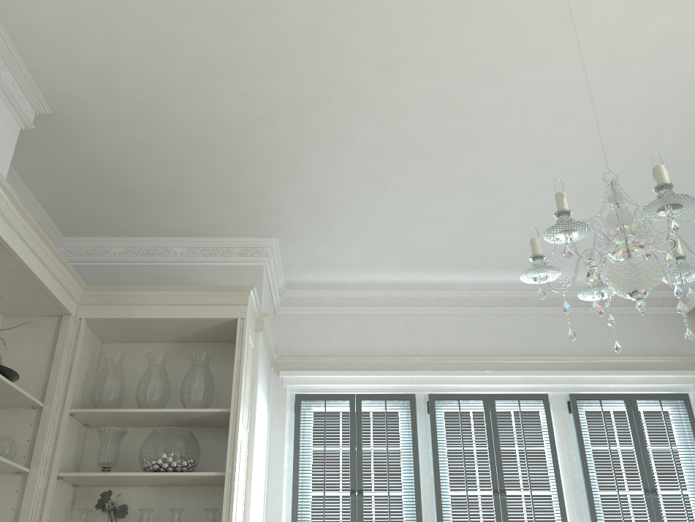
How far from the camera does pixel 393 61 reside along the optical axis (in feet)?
9.50

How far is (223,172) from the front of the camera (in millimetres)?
3622

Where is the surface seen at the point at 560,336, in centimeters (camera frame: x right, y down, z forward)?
(161, 57, 491)

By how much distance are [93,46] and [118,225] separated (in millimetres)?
1539

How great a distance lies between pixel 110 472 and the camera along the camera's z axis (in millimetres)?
3295

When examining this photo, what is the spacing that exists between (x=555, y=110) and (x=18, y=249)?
2.64 metres

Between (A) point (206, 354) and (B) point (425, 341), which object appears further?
(B) point (425, 341)

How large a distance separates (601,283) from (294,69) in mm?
1631

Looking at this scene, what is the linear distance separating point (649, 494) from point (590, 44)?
10.1ft

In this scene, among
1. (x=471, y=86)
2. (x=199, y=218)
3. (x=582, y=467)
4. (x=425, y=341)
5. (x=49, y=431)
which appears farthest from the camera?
(x=425, y=341)

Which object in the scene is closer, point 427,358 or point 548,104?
point 548,104

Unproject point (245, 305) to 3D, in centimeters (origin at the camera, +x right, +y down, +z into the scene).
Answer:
(-58, 25, 369)

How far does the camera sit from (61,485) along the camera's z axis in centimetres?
338

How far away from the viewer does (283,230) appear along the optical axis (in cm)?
419

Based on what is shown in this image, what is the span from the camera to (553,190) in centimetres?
380

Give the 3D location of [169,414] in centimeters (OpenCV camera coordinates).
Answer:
(-96, 82, 349)

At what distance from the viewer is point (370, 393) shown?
186 inches

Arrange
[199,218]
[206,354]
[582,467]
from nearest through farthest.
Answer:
[206,354], [199,218], [582,467]

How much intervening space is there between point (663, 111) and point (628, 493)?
2662mm

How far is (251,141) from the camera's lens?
11.1ft

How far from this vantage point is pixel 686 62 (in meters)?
2.91

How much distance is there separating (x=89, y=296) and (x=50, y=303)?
26cm
